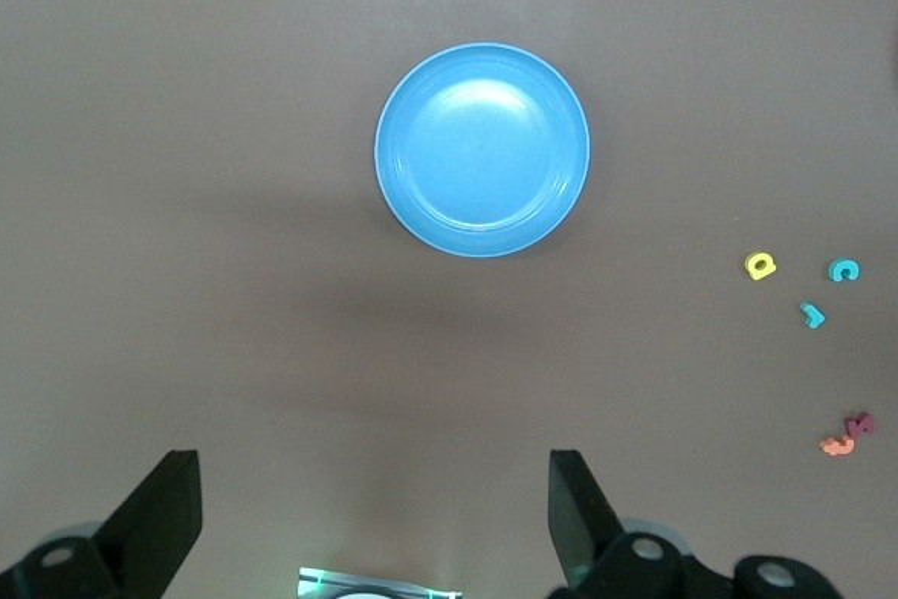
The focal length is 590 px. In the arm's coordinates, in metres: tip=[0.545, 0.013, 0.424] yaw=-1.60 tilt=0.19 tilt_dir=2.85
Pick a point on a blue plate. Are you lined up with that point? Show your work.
Blue plate: pixel (481, 136)
Spot straight below the gripper: (424, 183)
Offset right in the picture ≈ 0.055 m
Offset up in the picture ≈ 0.044 m
Picture right, in the arm's axes = (cos(yaw), sin(yaw)) = (cos(-1.60), sin(-1.60)) = (-0.029, -1.000)
Picture up, in the arm's axes = (-sin(yaw), cos(yaw)) = (1.000, -0.029)
Move = offset right × picture right + offset up × picture up = 0.055 × (-0.029, -1.000) + 0.044 × (1.000, -0.029) = (0.042, -0.056) m
Target = tip + move = (0.545, 0.013) + (0.042, -0.056) = (0.587, -0.043) m
Distance to move = √(0.042² + (-0.056)²) = 0.070 m
Lined up (within 0.02 m)? 0.070 ≥ 0.02, so no
